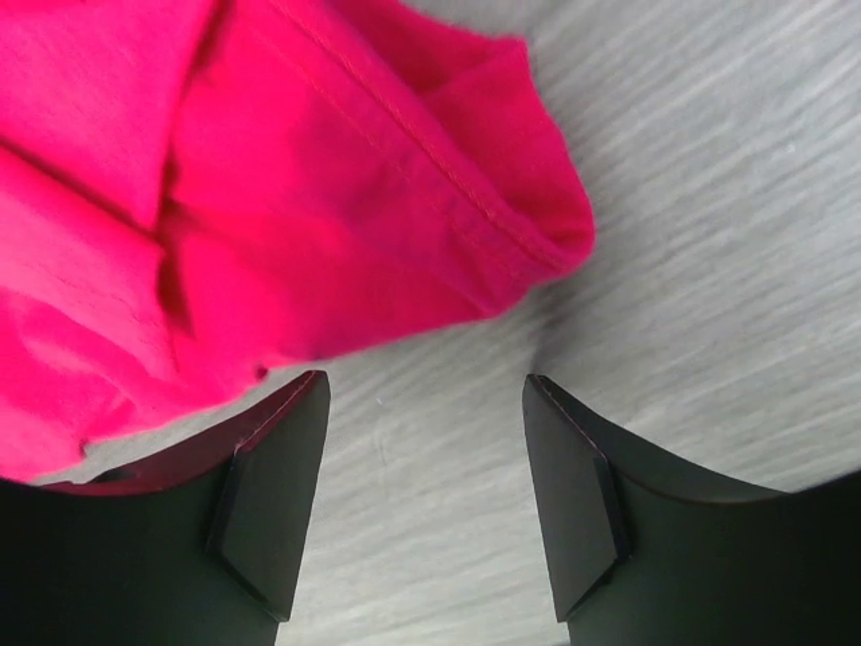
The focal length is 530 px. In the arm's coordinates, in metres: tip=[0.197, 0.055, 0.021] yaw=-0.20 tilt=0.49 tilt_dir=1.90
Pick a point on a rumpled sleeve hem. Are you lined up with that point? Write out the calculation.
Rumpled sleeve hem: at (404, 202)
Going straight down, the gripper lands at: (433, 366)
Gap right in the picture ≈ -0.006 m
Gap up in the picture ≈ 0.051 m
Picture right, in the arm's axes = (cos(yaw), sin(yaw)) = (cos(-0.20), sin(-0.20)) = (0.980, -0.199)
Picture up, in the arm's axes = (-sin(yaw), cos(yaw)) = (0.199, 0.980)
Move = gap right * picture right + gap up * picture up = -0.006 * (0.980, -0.199) + 0.051 * (0.199, 0.980) = (0.004, 0.051) m
Goal = tip + move = (0.197, 0.055) + (0.004, 0.051) = (0.201, 0.106) m
Length of the move = sqrt(0.004^2 + 0.051^2) = 0.051 m
Lined up (within 0.02 m)? 0.051 >= 0.02, so no
